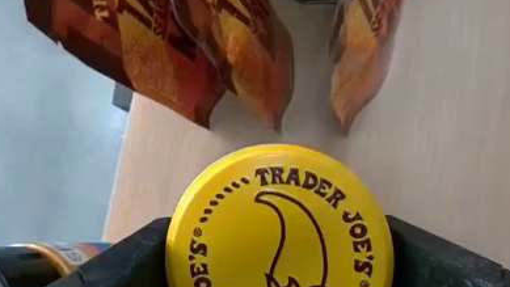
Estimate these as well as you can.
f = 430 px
Input: In this picture, how far from the camera is the yellow lid? In inches, please.
Output: 3
